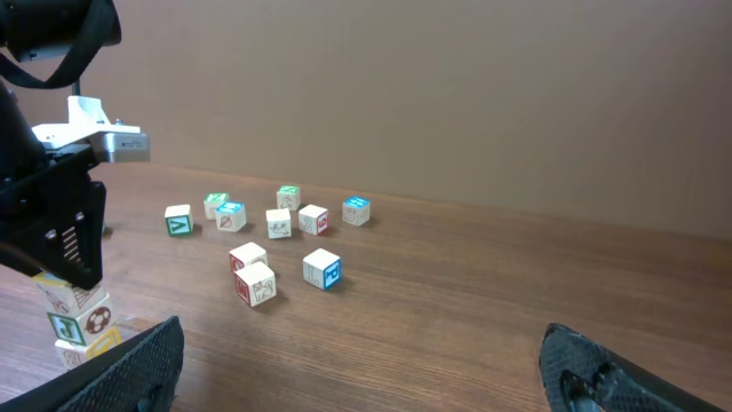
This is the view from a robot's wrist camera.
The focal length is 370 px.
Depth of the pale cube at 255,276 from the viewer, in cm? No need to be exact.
Approximately 38 centimeters.
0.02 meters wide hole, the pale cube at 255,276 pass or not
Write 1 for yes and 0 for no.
0
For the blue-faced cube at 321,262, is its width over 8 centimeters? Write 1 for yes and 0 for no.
0
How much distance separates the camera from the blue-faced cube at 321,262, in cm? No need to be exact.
That's 40 centimeters.
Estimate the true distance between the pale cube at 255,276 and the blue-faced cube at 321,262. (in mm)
It comes to 70 millimeters.
